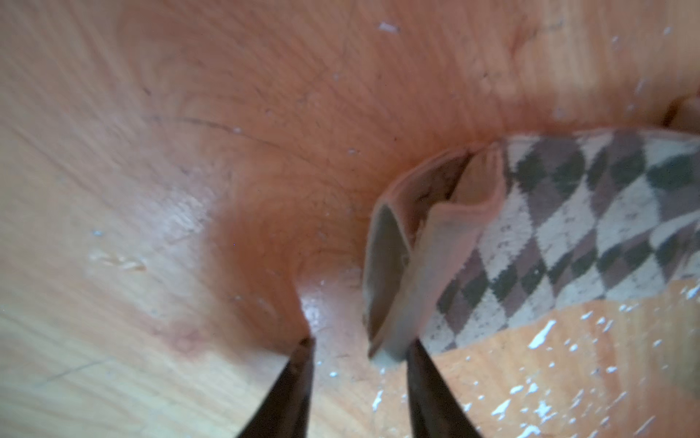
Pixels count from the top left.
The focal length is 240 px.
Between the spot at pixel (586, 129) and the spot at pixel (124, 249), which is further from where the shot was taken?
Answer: The spot at pixel (586, 129).
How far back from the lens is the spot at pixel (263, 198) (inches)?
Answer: About 2.9 in.
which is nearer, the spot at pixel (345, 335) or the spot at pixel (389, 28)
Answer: The spot at pixel (389, 28).
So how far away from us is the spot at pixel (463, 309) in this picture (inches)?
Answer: About 3.8 in.
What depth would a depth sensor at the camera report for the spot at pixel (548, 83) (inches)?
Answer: About 3.4 in.
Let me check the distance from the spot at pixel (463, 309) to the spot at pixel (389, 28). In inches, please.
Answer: About 3.7 in.
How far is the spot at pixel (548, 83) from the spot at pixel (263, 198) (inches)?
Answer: About 4.1 in.
